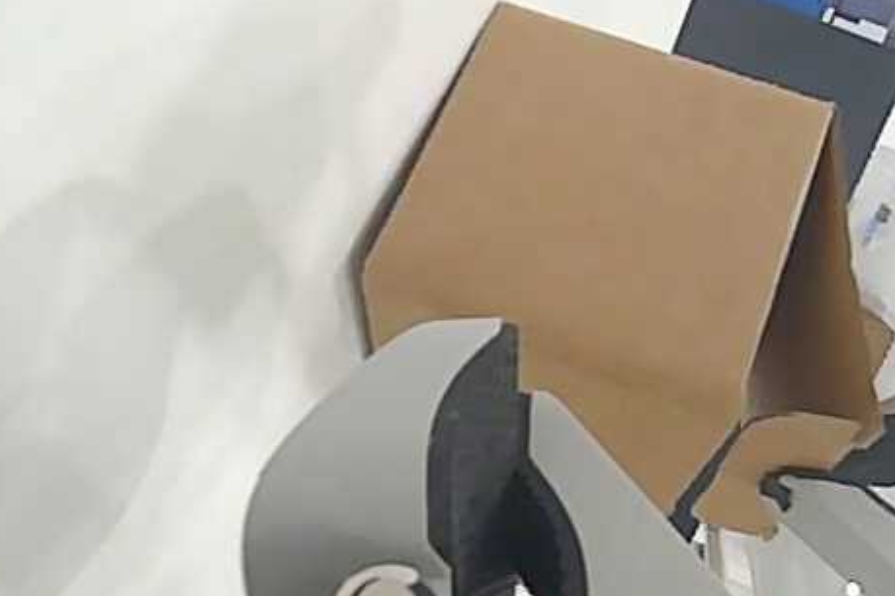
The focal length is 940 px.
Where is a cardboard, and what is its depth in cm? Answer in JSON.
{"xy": [655, 215], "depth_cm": 19.7}
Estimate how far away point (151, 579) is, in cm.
16.2
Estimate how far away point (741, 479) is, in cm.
23.0
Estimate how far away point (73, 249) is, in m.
0.10
